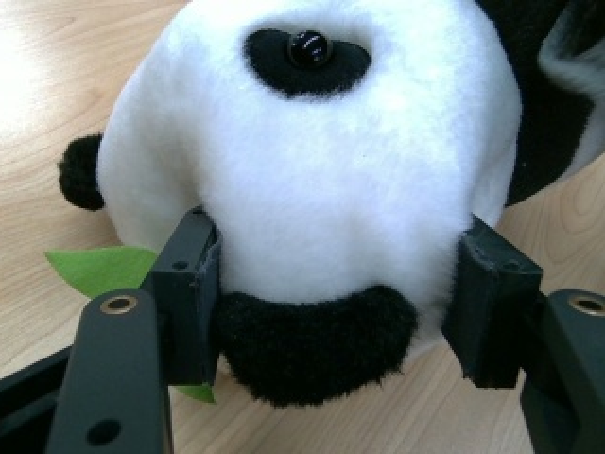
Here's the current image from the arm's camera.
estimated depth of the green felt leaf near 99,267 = 0.12 m
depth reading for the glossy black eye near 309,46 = 0.10 m
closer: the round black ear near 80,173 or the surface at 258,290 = the surface at 258,290
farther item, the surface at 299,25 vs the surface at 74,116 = the surface at 74,116
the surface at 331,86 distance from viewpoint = 0.10 m
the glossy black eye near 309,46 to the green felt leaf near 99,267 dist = 0.09 m
